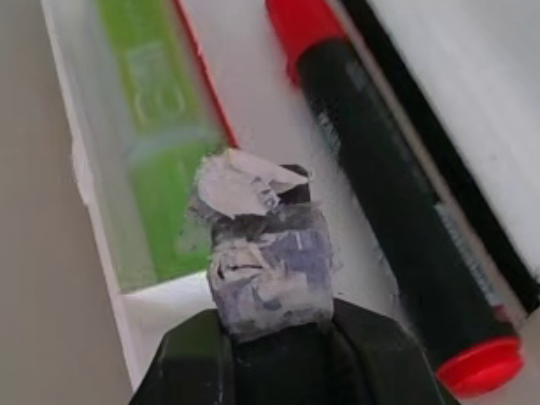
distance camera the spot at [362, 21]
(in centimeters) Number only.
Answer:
19
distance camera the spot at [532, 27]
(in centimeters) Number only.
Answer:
14
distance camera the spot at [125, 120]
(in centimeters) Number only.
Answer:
18
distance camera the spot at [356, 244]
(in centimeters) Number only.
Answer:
17
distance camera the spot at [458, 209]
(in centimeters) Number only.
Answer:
16
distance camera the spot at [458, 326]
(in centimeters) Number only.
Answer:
14
